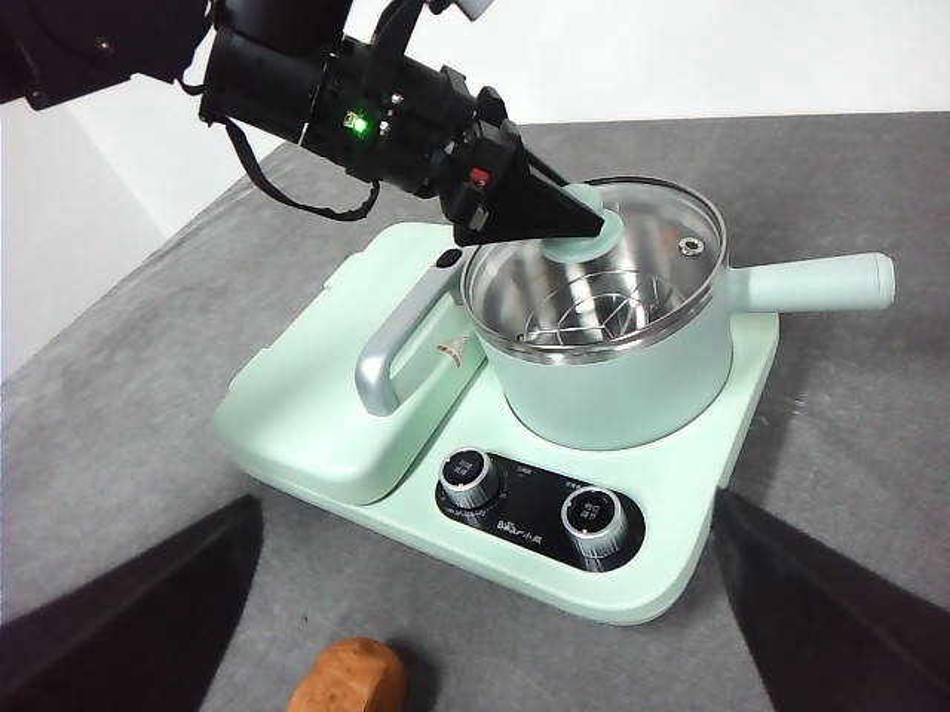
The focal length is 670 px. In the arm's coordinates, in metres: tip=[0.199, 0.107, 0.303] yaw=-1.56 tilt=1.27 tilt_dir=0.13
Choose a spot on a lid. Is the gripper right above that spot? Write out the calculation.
Lid: pixel (668, 245)
Where the gripper would land: below the image
Gap right in the image ~ 0.064 m
Gap up in the image ~ 0.254 m
Image right, in the arm's axes = (cos(yaw), sin(yaw)) = (cos(-1.56), sin(-1.56)) = (0.011, -1.000)
Image up, in the arm's axes = (-sin(yaw), cos(yaw)) = (1.000, 0.011)
Move = gap right * image right + gap up * image up = 0.064 * (0.011, -1.000) + 0.254 * (1.000, 0.011) = (0.255, -0.061) m
Goal = tip + move = (0.199, 0.107) + (0.255, -0.061) = (0.454, 0.046) m
Length of the move = sqrt(0.255**2 + (-0.061)**2) = 0.262 m
Lined up (within 0.02 m)? 0.262 >= 0.02, so no
